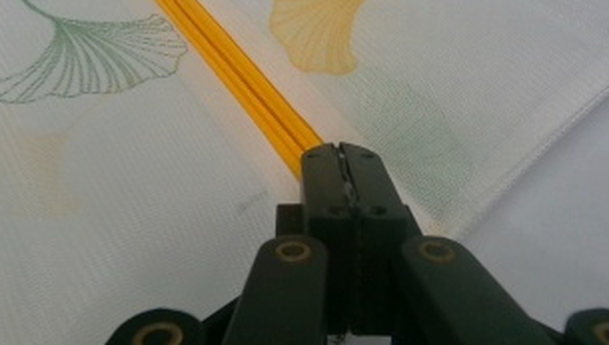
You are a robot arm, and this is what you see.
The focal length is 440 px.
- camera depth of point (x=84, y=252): 10.7 centimetres
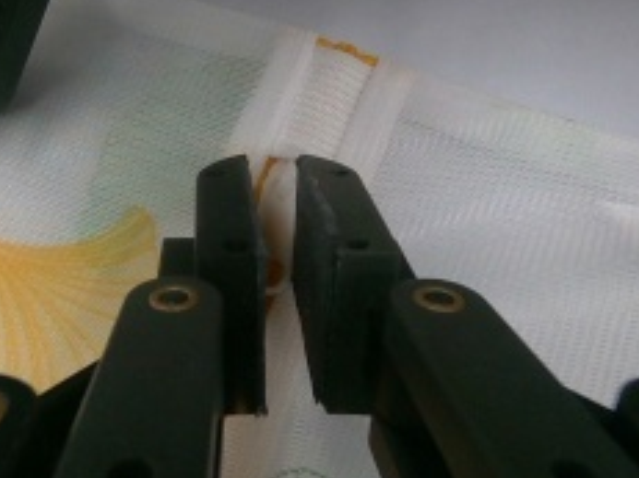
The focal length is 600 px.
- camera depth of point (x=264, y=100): 11.9 centimetres
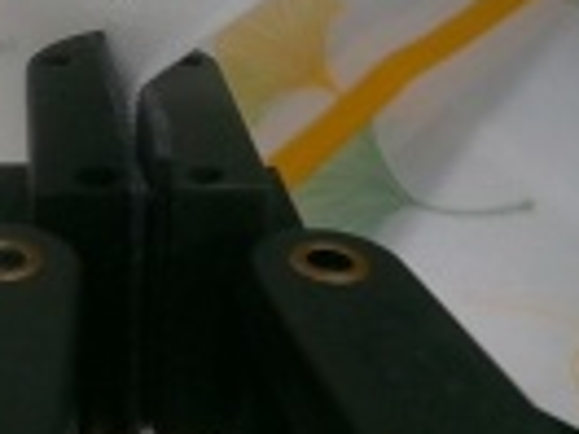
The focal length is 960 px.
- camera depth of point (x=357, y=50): 28.4 centimetres
